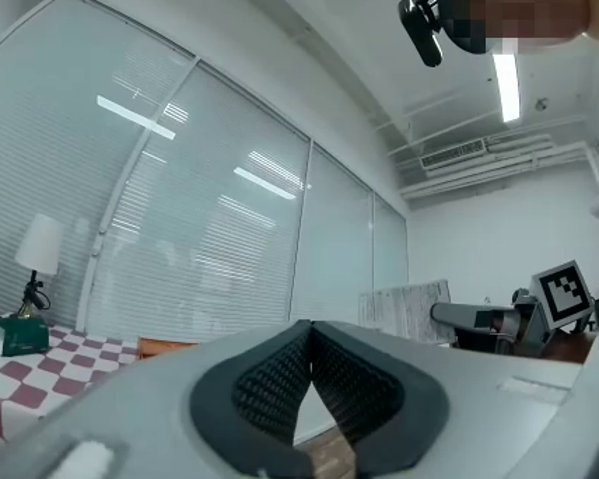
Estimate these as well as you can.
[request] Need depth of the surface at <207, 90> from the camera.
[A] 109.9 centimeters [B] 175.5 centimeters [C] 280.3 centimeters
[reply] [A]
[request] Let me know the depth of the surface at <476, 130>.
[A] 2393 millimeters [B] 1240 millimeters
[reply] [A]
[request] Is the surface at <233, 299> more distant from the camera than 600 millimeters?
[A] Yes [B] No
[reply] [A]
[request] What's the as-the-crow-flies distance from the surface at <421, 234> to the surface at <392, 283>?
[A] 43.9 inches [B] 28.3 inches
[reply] [A]
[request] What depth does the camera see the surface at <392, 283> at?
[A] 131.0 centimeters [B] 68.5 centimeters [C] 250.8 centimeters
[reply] [C]
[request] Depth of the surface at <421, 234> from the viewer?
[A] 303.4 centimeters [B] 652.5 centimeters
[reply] [A]
